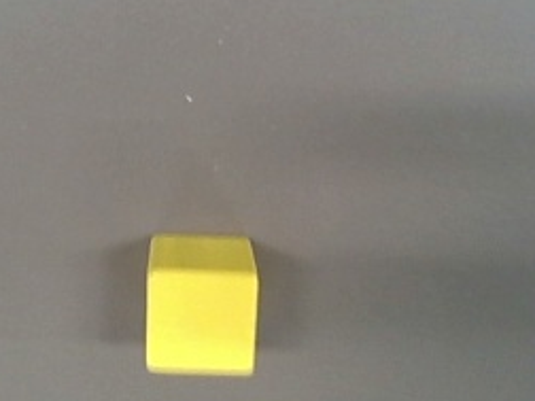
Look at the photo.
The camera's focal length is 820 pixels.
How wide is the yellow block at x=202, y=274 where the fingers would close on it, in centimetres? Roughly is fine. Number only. 5
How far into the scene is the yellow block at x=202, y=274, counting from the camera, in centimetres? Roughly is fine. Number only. 36
